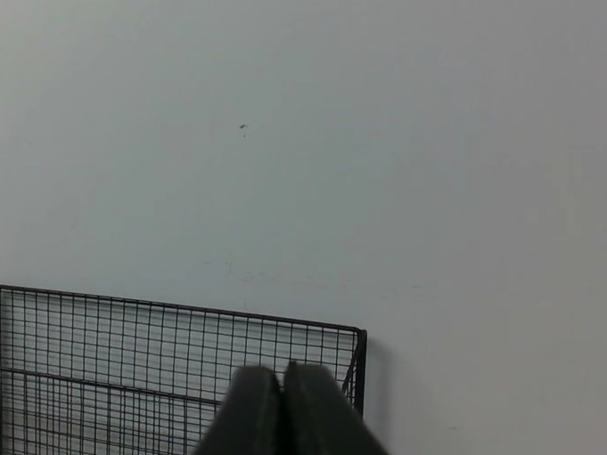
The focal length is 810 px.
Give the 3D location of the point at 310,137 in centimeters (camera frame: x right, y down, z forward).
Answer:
(0.5, -7.0, 62.4)

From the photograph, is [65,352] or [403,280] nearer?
[403,280]

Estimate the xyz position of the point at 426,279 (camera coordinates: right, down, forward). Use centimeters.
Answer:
(9.3, 3.9, 62.2)

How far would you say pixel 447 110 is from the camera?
1.947 ft

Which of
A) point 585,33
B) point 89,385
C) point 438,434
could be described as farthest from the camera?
point 89,385

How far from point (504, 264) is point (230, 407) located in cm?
52.8

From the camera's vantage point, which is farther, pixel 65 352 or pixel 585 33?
pixel 65 352

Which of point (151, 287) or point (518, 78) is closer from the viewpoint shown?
point (518, 78)

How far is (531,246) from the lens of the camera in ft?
1.96

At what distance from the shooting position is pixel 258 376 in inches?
4.36

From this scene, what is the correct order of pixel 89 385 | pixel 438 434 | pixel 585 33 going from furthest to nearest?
pixel 89 385, pixel 438 434, pixel 585 33

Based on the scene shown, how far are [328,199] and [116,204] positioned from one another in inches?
7.31

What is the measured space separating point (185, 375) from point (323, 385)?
0.61 metres

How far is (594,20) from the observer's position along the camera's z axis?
55.8 cm

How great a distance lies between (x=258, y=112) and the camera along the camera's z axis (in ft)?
2.07

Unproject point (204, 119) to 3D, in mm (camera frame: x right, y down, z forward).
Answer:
(-79, -87, 643)

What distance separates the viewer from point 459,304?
0.62m

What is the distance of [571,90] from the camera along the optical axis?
1.869ft

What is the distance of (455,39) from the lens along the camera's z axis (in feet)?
1.91

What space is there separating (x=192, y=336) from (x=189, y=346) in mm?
11

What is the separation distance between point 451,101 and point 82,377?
0.41m

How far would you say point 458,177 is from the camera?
0.60 metres

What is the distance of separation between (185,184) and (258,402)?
0.57 metres
